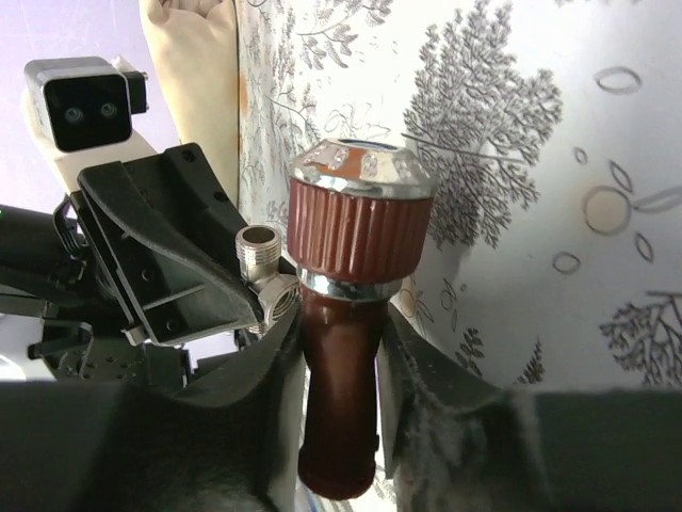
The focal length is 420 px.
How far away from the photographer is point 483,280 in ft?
0.362

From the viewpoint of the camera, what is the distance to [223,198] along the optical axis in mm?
238

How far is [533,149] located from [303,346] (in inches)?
3.03

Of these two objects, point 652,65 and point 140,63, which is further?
point 140,63

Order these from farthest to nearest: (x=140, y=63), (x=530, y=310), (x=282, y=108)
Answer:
(x=140, y=63) → (x=282, y=108) → (x=530, y=310)

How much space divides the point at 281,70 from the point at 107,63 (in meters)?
0.096

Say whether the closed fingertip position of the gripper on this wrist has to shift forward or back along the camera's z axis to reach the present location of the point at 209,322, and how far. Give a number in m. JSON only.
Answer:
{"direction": "forward", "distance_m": 0.058}

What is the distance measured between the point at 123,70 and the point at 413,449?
0.822ft

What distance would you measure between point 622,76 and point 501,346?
0.065 m

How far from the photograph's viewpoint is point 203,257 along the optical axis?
195 mm

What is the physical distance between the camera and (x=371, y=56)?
0.150m

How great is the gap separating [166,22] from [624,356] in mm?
380

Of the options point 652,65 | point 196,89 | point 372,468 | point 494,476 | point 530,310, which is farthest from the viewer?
point 196,89

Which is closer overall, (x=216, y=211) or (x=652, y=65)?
(x=652, y=65)

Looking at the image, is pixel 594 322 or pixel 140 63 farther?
pixel 140 63

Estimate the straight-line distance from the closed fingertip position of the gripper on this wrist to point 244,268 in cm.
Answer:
5.7

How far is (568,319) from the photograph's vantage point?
0.287ft

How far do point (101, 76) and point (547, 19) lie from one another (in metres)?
0.220

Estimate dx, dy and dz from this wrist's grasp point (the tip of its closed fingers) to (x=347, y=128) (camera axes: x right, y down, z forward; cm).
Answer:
(0.2, -7.5, 2.7)

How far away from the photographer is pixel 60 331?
30.4cm

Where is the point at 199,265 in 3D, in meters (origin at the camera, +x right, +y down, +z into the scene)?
(-0.067, 0.002, 0.192)

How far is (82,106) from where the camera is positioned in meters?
0.217

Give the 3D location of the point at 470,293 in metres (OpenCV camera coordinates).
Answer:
(0.035, 0.009, 0.116)

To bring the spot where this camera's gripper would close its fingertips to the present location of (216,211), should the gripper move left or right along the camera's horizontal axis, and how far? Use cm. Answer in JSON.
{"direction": "left", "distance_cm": 6.9}

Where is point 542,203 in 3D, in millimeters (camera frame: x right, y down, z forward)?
(43, -12, 90)

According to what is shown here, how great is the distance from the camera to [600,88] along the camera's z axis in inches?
2.94

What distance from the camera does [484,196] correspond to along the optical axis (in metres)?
0.106
